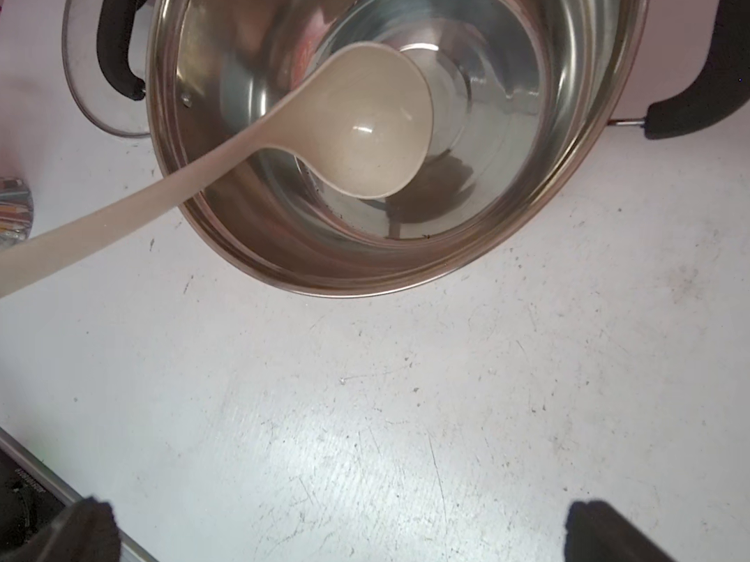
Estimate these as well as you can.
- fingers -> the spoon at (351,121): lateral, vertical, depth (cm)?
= 0.1 to the left, 3.4 up, 21.4 forward
